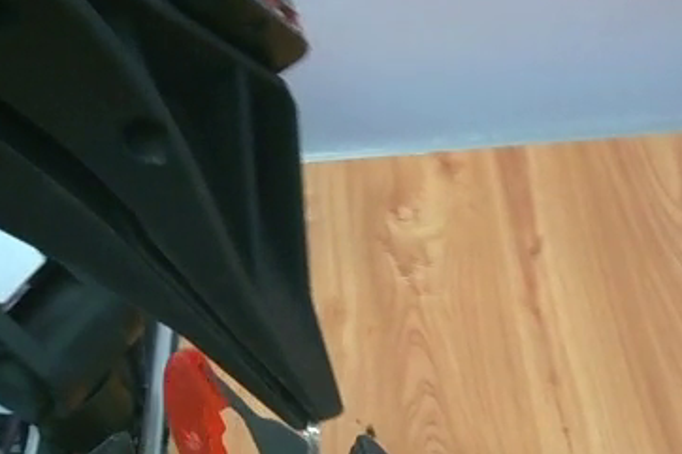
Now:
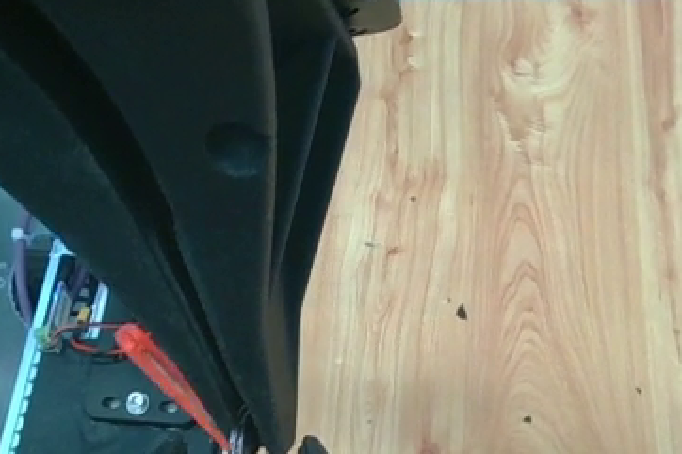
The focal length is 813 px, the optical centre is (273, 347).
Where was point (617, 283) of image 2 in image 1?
[507, 392]
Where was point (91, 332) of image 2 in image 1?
out of view
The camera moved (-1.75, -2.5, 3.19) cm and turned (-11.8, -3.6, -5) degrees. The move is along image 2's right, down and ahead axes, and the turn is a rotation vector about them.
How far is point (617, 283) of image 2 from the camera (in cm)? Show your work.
In image 1: (507, 392)
Lens distortion: small
Corrected for the turn = (507, 392) rotated by (11.8, 3.6, 5) degrees = (568, 246)
Shift in x = 568 - 617 = -49 px
Pixels from centre = 568 - 273 = 295 px
Depth = (focal length * move right - pixels from centre * move ahead) / shift = (813 * (-1.75) - 295 * 3.19) / (-49) = (-1422.75 - 941.05) / (-49) = -2363.8 / (-49) = 48.2 cm
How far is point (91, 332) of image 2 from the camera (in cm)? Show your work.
In image 1: out of view, so can't triangulate
Depth ~ 50.1 cm
